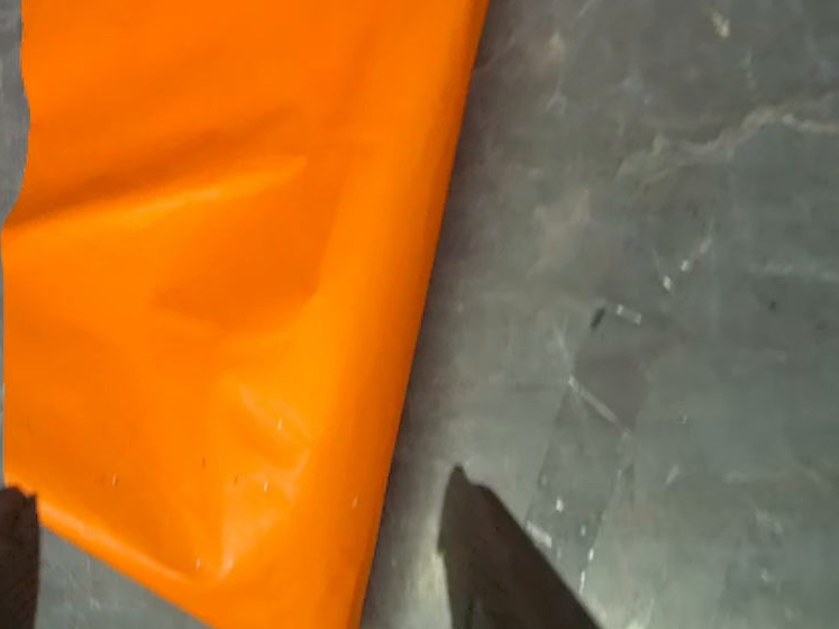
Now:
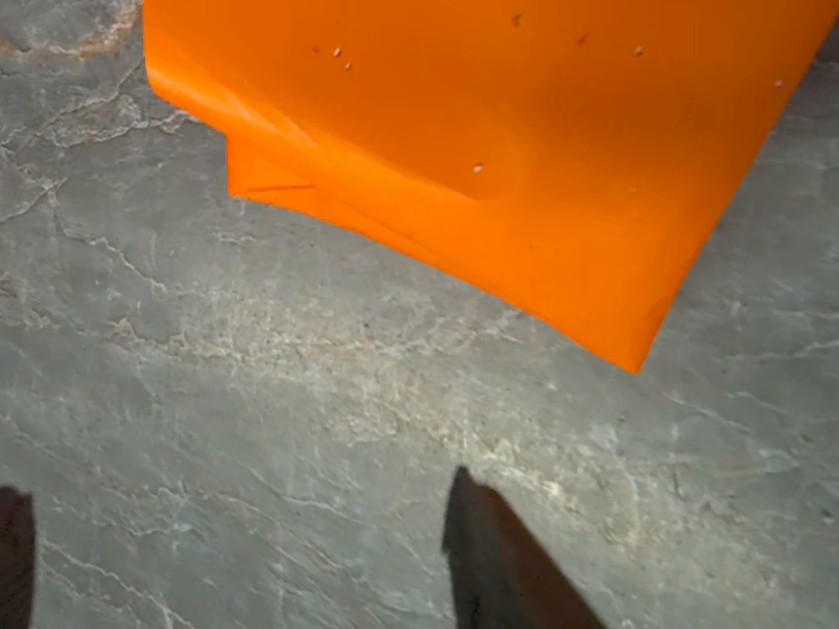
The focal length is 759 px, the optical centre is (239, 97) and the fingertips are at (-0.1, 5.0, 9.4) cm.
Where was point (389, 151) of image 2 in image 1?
[148, 548]
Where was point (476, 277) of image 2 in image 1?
out of view
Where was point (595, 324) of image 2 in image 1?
out of view
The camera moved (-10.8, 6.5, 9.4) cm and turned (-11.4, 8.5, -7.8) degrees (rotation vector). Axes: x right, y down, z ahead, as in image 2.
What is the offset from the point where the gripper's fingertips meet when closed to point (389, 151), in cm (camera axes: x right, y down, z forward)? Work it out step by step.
In image 1: (148, 548)
Lens distortion: small
Corrected for the turn = (148, 548) rotated by (11.4, -8.5, 7.8) degrees = (-3, 352)
Parallax in x = -3 − 389 = -392 px
Pixels from centre = -3 − 239 = -242 px
Depth = (focal length × move right − pixels from centre × move ahead) ÷ parallax = (759 × (-10.8) − (-242) × 9.4) ÷ (-392) = (-8197.2 − (-2274.8)) ÷ (-392) = -5922.4 ÷ (-392) = 15.1 cm
Right of the camera = (x − centre x) × depth ÷ focal length = (389 − 239) × 15.1 ÷ 759 = 3.0 cm
Down from the camera = (y − centre y) × depth ÷ focal length = (151 − 97) × 15.1 ÷ 759 = 1.1 cm
Offset = (right, down, depth) − fingertips = (3.0, 1.1, 15.1) − (-0.1, 5.0, 9.4) = (3.1, -3.9, 5.7) cm
If I closed now, would that point be between the fingertips? no
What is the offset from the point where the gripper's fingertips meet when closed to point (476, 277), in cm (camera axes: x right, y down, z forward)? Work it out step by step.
In image 1: out of view, so can't triangulate
Estimated depth ≈ 16.0 cm
Right of the camera ≈ 5.0 cm
Down from the camera ≈ 3.6 cm
Offset = (right, down, depth) − fingertips = (5.0, 3.6, 16.0) − (-0.1, 5.0, 9.4) = (5.1, -1.4, 6.6) cm
If I closed now, would that point be between the fingertips? no
